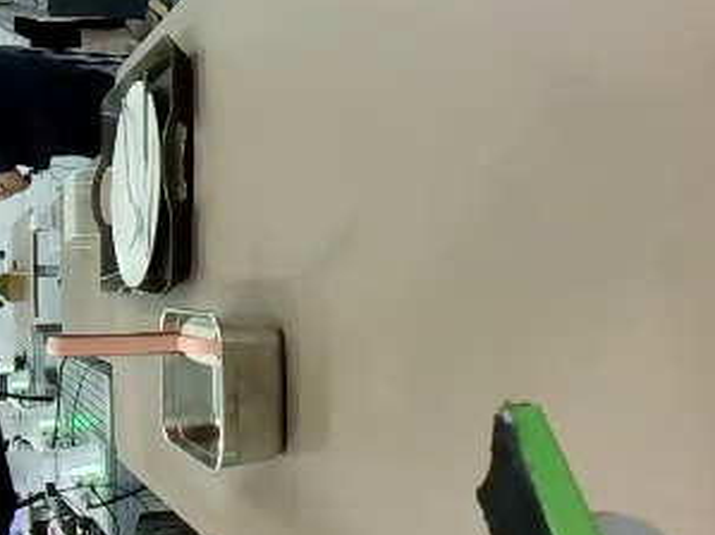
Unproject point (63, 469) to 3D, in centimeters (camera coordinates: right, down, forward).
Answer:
(-76.5, 54.5, 215.9)

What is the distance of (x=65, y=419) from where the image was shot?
9.056 ft

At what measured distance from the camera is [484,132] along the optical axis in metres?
0.445

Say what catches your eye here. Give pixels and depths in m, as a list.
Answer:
- tray (173, 173): 0.922 m
- pan (228, 395): 0.642 m
- bare table (622, 41): 0.353 m

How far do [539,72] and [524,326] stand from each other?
0.122 metres

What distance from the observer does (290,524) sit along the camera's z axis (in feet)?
2.177

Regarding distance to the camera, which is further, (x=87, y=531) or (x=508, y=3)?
(x=87, y=531)

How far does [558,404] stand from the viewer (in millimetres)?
393

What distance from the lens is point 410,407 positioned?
0.510 meters

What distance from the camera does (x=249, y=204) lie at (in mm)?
749

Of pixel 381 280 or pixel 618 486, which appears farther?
pixel 381 280

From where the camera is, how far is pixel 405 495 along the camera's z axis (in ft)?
1.690

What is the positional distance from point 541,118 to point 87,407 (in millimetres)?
2309

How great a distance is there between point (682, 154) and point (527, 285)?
113 mm

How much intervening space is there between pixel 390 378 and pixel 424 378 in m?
0.040

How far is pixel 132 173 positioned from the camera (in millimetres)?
1067

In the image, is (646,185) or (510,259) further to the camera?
(510,259)

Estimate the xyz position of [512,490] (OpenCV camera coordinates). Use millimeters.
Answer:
(23, 33, 125)
